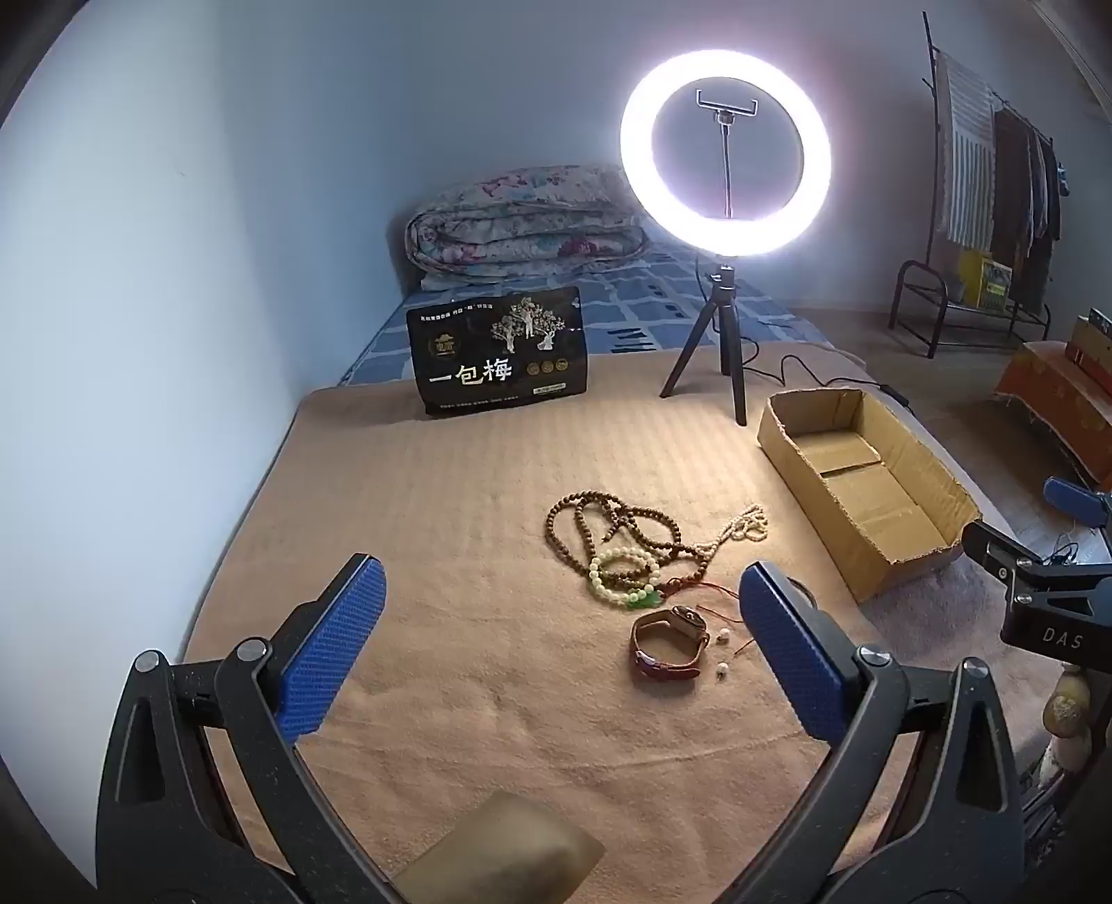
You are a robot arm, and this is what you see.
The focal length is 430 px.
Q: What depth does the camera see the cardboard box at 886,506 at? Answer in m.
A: 0.36 m
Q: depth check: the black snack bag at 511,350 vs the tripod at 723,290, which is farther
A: the black snack bag
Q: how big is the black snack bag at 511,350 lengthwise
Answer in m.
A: 0.23 m
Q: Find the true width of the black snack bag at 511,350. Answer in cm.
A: 15 cm
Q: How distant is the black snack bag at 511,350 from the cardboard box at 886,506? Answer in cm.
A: 50 cm
